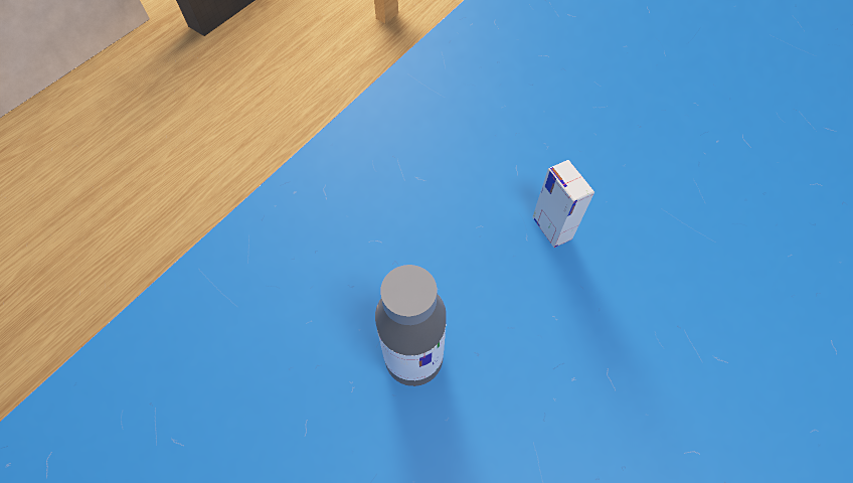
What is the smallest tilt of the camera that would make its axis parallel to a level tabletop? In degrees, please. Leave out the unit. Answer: 60
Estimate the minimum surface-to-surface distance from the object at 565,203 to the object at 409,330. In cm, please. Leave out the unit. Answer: 12
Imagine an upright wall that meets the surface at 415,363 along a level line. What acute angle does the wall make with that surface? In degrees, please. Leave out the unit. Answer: 0
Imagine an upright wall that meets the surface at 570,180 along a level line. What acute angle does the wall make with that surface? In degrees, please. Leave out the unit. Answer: 90
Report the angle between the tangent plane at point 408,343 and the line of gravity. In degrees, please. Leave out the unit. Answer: 19
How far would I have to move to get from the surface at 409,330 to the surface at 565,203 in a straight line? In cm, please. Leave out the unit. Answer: 16
